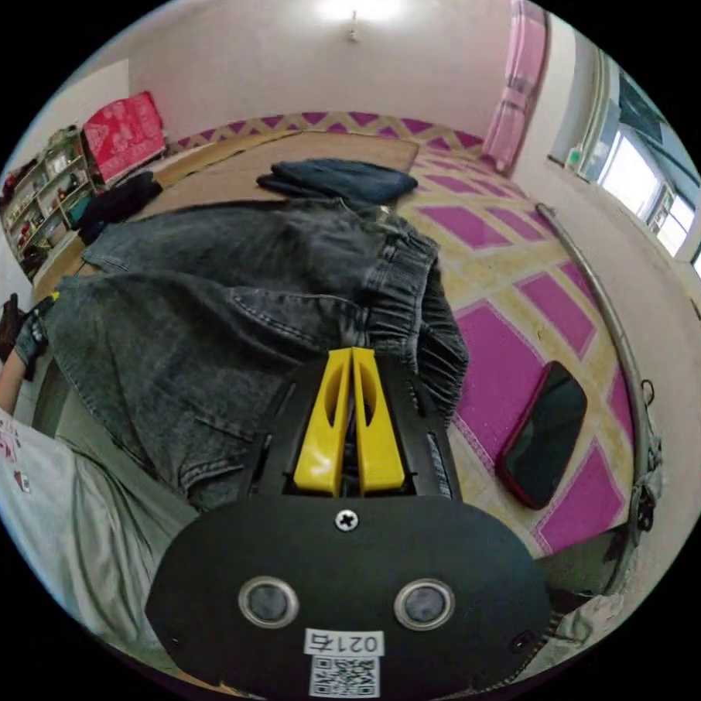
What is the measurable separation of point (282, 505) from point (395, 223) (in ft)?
1.274

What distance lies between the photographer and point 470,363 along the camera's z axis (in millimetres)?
251

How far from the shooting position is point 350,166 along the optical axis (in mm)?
502

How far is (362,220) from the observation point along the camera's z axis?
0.333m

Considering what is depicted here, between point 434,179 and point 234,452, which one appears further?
point 434,179

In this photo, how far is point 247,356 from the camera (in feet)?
0.704

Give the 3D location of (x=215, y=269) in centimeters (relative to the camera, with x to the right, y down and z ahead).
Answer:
(-21.9, -13.1, 30.2)

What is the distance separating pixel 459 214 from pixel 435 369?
1.676 feet

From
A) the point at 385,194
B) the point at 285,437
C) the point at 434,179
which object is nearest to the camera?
the point at 285,437

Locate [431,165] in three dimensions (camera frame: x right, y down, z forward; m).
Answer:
(0.395, -0.912, 0.802)

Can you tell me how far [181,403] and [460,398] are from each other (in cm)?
30.7

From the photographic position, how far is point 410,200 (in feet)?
1.604

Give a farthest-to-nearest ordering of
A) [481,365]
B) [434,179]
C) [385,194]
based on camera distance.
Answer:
1. [434,179]
2. [385,194]
3. [481,365]

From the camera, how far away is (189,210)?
42.4 centimetres

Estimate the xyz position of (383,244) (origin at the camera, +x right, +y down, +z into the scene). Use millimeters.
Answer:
(49, -158, 301)

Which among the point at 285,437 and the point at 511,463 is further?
the point at 511,463

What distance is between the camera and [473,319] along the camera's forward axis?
28.7 centimetres

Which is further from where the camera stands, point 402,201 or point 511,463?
point 402,201

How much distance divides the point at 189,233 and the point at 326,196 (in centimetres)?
32.3

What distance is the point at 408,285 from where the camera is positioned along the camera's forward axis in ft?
0.835

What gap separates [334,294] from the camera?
0.251 meters

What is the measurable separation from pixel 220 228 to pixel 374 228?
1.063 ft

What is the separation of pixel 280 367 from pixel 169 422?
0.134 metres
